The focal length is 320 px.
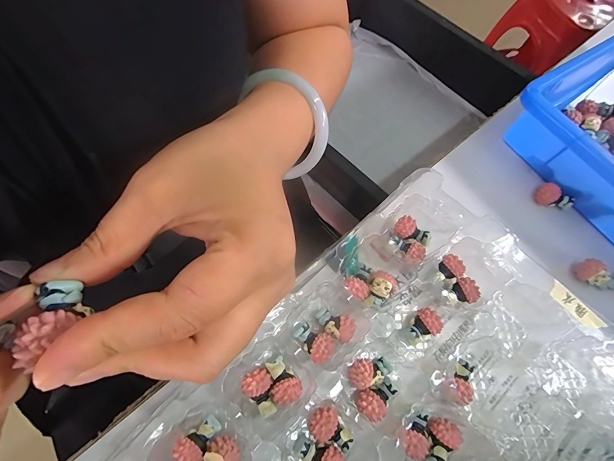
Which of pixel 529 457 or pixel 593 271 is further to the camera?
pixel 593 271

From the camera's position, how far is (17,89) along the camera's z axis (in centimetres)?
11.8

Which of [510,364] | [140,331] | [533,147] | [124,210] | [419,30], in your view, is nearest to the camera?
[140,331]

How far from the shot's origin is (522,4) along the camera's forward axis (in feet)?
3.520

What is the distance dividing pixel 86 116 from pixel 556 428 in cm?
33.8

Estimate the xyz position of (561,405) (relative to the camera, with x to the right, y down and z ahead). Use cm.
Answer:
(18.3, 12.6, 23.3)

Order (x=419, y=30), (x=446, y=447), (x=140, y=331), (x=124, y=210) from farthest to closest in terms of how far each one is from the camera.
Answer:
(x=419, y=30) > (x=446, y=447) > (x=124, y=210) > (x=140, y=331)

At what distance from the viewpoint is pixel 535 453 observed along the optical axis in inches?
8.66

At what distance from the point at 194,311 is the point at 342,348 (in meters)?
0.162

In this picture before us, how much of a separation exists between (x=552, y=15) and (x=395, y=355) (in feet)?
4.130

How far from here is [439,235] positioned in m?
0.288

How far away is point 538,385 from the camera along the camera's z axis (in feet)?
0.778

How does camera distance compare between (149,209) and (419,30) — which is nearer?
(149,209)

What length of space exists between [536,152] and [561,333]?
0.530 ft

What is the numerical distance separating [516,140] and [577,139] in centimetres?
5.9

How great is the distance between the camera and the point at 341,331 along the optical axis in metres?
0.222

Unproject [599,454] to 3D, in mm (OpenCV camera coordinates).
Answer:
(197, 151, 218)

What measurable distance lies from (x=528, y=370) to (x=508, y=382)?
0.76 inches

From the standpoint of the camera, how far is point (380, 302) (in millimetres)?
241

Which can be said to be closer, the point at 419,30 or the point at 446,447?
the point at 446,447

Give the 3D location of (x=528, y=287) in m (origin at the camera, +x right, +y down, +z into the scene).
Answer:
(0.178, 0.045, 0.259)

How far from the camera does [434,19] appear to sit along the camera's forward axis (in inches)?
25.97

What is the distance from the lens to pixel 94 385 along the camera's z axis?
0.372 metres
